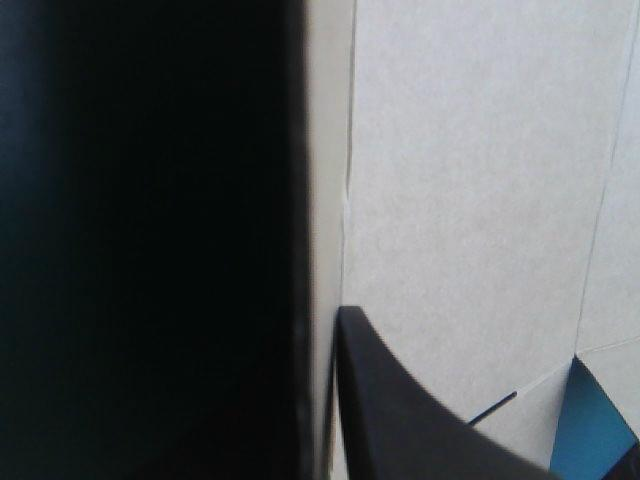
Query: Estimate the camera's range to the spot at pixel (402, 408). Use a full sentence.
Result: The distance between the lens and the spot at pixel (402, 408) is 7 cm.
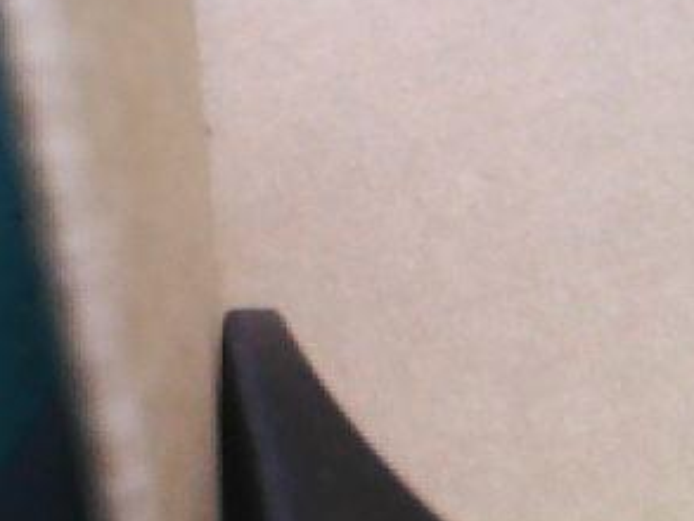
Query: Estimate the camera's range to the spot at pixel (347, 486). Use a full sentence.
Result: The distance between the lens and the spot at pixel (347, 486) is 9 cm.
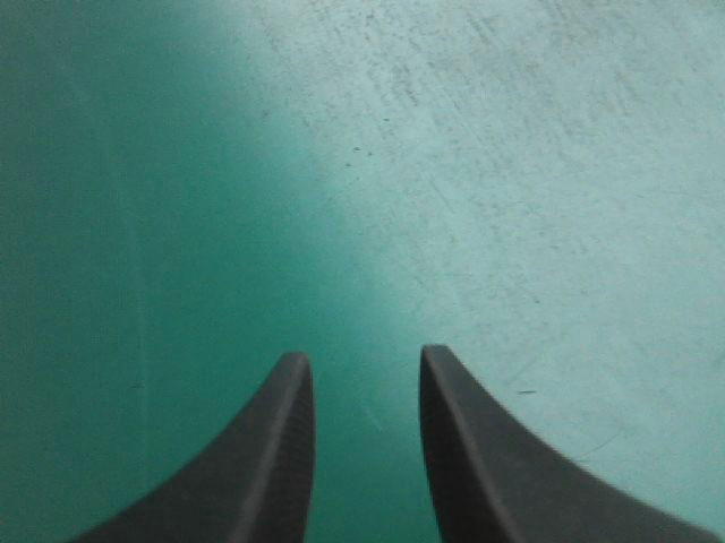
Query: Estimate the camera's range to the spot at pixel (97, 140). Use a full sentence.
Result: The distance between the lens and the spot at pixel (97, 140) is 44 cm.
